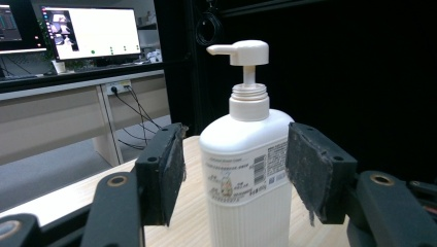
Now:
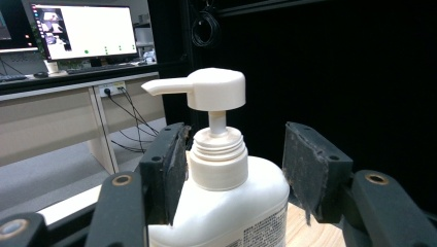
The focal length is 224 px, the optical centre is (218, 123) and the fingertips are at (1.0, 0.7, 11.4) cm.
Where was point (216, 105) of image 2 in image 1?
[250, 61]
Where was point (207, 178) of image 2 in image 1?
[242, 112]
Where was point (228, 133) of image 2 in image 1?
[256, 84]
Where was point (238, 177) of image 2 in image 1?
[263, 112]
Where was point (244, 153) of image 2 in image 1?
[267, 99]
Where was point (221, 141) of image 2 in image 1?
[251, 88]
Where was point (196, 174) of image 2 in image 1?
[233, 111]
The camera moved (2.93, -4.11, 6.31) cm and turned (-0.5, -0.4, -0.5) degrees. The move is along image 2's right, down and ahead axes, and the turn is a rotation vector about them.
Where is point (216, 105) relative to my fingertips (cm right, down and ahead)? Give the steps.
Same point in image 1: (250, 61)
Lens distortion: small
With the camera's turn undone = (250, 61) rotated by (0.5, 0.4, 0.5) degrees = (252, 59)
Shift in y = 59 - 105 = -46 px
Pixels from centre = 59 - 123 = -64 px
Depth = (focal length · move down - pixels from centre · move ahead) / shift = (224 · (-4.11) - (-64) · 6.31) / (-46) = (-920.64 - (-403.84)) / (-46) = -516.8 / (-46) = 11.2 cm
Right of the camera = (x - centre x) · depth / focal length = (216 - 218) · 11.2 / 224 = -0.1 cm
Down from the camera = (y - centre y) · depth / focal length = (105 - 123) · 11.2 / 224 = -0.9 cm
From the fingertips = (right, down, depth) - fingertips = (-0.1, -0.9, 11.2) - (1.0, 0.7, 11.4) = (-1.1, -1.6, -0.2) cm
Between the fingers? maybe
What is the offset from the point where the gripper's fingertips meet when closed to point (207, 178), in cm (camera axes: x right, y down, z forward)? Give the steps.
Same point in image 1: (242, 112)
Lens distortion: small
With the camera's turn undone = (242, 112) rotated by (0.5, 0.4, 0.5) degrees = (244, 110)
Shift in y = 110 - 178 = -68 px
Pixels from centre = 110 - 123 = -13 px
Depth = (focal length · move down - pixels from centre · move ahead) / shift = (224 · (-4.11) - (-13) · 6.31) / (-68) = (-920.64 - (-82.03)) / (-68) = -838.61 / (-68) = 12.3 cm
Right of the camera = (x - centre x) · depth / focal length = (207 - 218) · 12.3 / 224 = -0.6 cm
Down from the camera = (y - centre y) · depth / focal length = (178 - 123) · 12.3 / 224 = 3.0 cm
From the fingertips = (right, down, depth) - fingertips = (-0.6, 3.0, 12.3) - (1.0, 0.7, 11.4) = (-1.6, 2.3, 0.9) cm
Between the fingers? no
